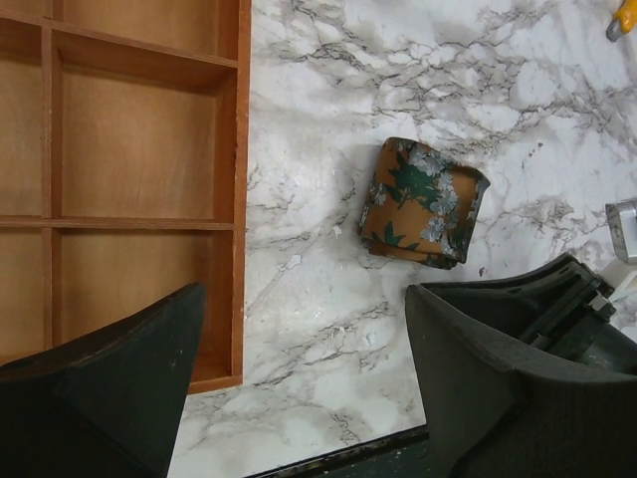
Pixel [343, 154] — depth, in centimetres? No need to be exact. 29
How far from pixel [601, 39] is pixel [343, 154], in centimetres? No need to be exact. 40
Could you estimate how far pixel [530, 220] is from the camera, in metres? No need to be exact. 0.41
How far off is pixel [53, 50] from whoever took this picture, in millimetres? 170
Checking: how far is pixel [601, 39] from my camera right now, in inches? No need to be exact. 18
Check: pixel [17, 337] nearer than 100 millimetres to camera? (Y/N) N
